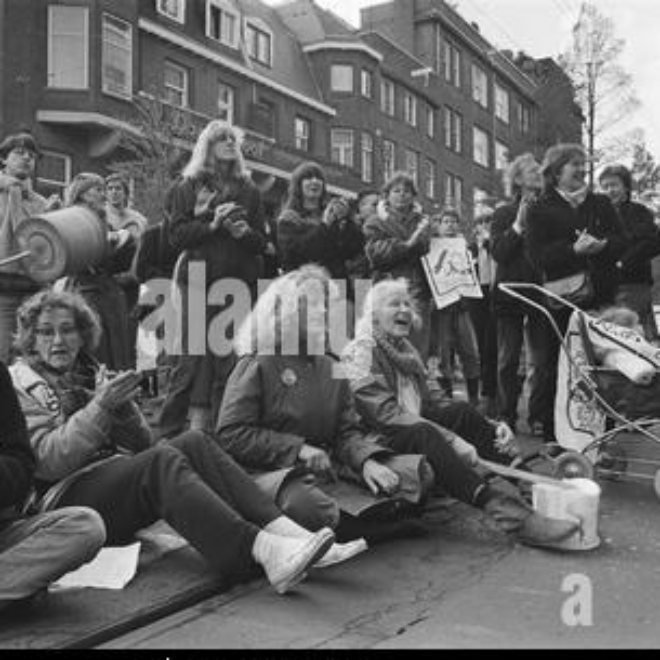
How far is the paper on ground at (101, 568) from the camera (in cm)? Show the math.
Endpoints: (50, 585), (137, 568)
Physical size ~ 31.1 cm
Apparent size = sqrt((137 - 50)**2 + (585 - 568)**2) = 89 px
Focal length ~ 910 px
Depth = focal length * physical size / apparent size = 910 * 31.1 / 89 = 318.0 cm
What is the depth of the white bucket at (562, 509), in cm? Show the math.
Endpoints: (565, 478), (565, 550)
Physical size ~ 30.2 cm
Apparent size = 550 - 478 = 72 px
Depth = focal length * physical size / apparent size = 910 * 30.2 / 72 = 381.7 cm
